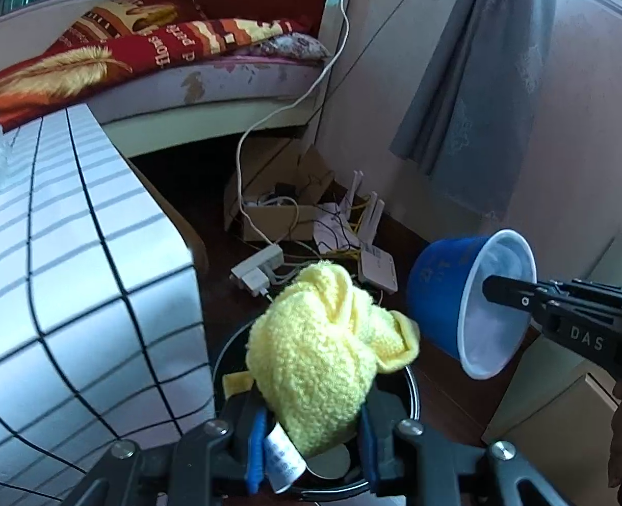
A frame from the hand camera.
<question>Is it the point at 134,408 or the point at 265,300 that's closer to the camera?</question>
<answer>The point at 134,408 is closest.</answer>
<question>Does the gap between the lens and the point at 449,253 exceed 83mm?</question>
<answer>Yes</answer>
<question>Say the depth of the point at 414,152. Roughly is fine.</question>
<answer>681mm.</answer>
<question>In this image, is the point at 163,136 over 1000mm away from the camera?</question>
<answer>No</answer>
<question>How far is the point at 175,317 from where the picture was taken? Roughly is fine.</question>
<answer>Close to 151mm.</answer>
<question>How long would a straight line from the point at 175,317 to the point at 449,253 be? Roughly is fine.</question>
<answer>Somewhere around 151mm.</answer>
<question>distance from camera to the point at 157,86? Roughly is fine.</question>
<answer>It's about 558mm away.</answer>
